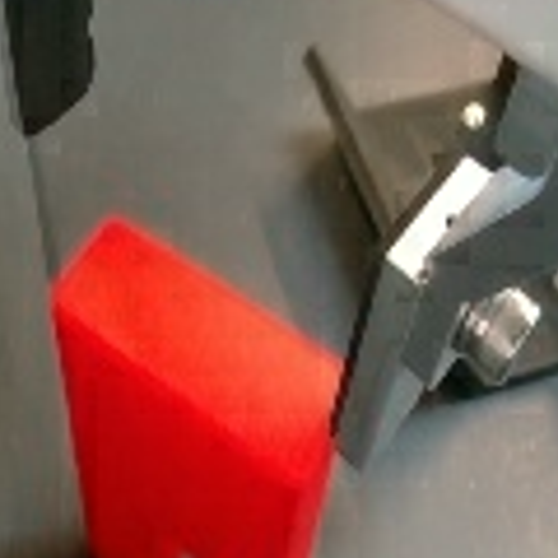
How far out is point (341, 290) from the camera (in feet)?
0.986

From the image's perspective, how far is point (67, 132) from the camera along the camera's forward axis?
332 millimetres

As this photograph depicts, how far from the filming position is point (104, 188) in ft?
1.038

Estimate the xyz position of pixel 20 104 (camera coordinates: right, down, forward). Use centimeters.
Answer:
(-5.6, -2.9, 15.5)

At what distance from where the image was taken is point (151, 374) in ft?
0.482

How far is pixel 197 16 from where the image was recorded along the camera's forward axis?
387mm

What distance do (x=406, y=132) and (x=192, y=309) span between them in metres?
0.208

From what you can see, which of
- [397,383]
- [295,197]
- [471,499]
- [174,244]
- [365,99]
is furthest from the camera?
[365,99]

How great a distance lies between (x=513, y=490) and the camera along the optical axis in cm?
26.2

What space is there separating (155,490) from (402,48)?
264 millimetres

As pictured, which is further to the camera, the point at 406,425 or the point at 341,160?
the point at 341,160

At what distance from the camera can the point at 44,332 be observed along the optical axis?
256 millimetres

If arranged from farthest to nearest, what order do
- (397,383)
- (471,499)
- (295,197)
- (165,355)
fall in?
(295,197) > (471,499) > (165,355) > (397,383)

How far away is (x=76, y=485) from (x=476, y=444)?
14.2cm

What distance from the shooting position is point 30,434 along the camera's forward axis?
223 mm

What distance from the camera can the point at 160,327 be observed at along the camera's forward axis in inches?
6.00

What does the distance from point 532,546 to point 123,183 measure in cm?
19.4

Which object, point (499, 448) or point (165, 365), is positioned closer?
point (165, 365)

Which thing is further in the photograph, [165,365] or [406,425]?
[406,425]

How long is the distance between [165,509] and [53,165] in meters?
0.183

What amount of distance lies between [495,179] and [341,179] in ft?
0.756

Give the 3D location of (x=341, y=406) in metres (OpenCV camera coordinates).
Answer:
(0.011, 0.018, 0.138)

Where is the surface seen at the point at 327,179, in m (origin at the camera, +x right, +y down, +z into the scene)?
(0.020, -0.032, 0.333)
